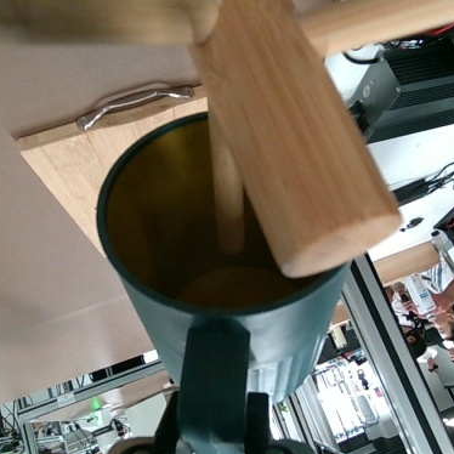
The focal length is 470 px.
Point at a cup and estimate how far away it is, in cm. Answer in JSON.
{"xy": [234, 328], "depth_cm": 12.7}
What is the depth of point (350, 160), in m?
0.082
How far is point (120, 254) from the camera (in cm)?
15.2
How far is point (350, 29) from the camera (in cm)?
9.0
